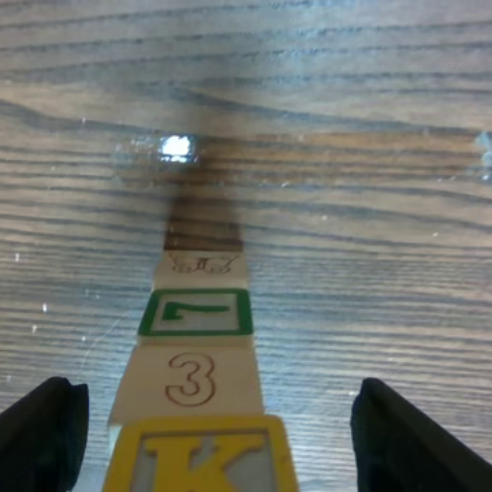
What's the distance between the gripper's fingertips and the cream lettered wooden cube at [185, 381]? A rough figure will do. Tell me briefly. 6 mm, roughly.
